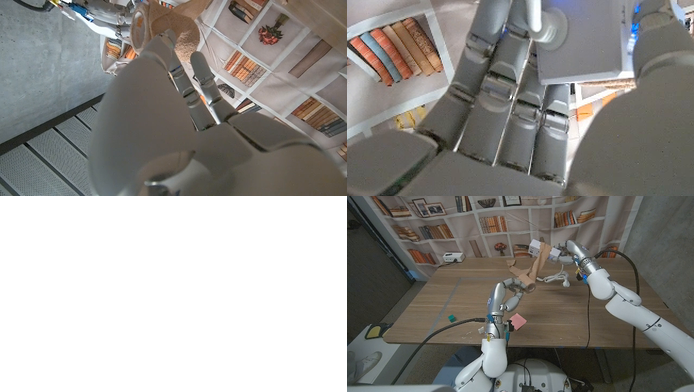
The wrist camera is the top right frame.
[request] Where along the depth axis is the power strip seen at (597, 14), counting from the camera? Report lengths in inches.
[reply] around 4 in
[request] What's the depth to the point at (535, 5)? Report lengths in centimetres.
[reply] around 10 cm
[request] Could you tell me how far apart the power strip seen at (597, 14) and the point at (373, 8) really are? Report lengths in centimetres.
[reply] around 48 cm
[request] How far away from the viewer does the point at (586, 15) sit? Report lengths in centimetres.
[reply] around 11 cm
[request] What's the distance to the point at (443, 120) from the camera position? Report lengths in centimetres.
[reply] around 10 cm
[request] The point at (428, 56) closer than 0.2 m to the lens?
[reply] no
